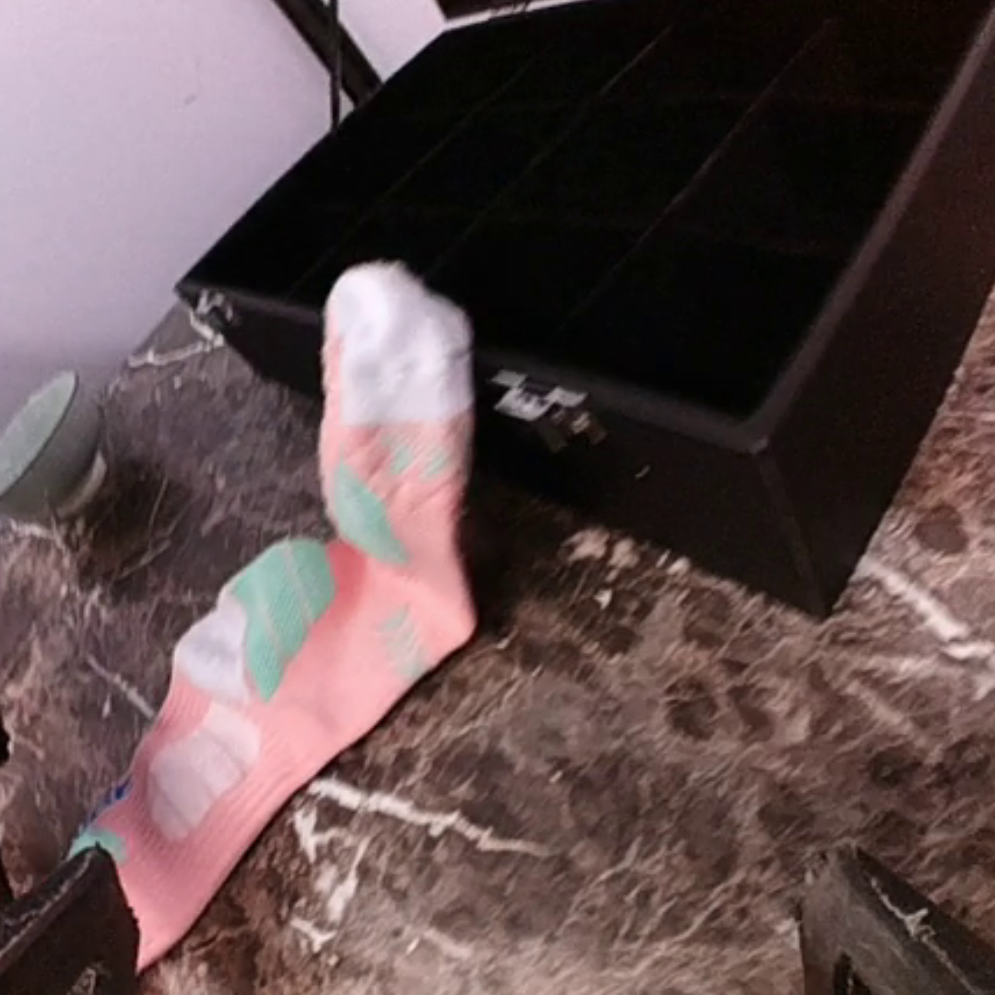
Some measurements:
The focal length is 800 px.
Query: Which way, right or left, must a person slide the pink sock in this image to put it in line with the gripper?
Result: right
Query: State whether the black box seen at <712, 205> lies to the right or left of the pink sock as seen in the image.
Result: right
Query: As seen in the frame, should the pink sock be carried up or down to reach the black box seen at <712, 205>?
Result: up
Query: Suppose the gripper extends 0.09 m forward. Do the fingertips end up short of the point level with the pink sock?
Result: yes
